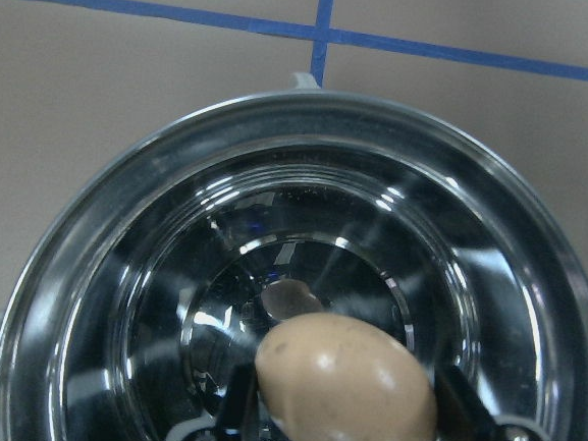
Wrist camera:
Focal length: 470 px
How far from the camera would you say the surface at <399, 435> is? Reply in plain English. I'd estimate 14.8 centimeters.
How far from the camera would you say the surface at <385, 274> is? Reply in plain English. I'd estimate 29.4 centimeters.
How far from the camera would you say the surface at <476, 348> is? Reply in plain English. I'd estimate 25.3 centimeters.
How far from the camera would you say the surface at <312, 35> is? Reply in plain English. I'd estimate 33.1 centimeters.
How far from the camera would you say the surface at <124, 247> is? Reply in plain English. I'd estimate 21.0 centimeters.
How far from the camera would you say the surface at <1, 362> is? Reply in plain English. I'd estimate 18.9 centimeters.
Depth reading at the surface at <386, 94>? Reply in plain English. That's 33.1 centimeters.
